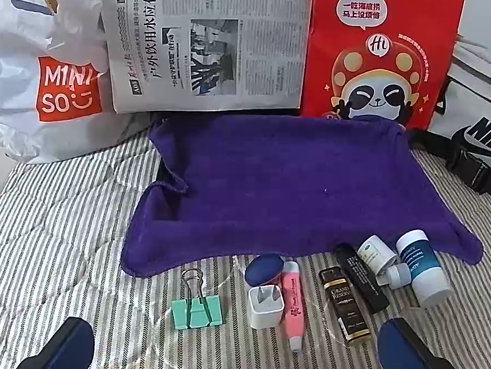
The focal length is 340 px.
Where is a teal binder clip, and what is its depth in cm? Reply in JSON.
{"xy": [191, 312], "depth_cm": 28.1}
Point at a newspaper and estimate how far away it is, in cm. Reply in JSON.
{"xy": [198, 37], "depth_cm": 38.5}
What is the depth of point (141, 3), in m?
0.35
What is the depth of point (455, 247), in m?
0.33
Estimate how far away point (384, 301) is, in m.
0.29
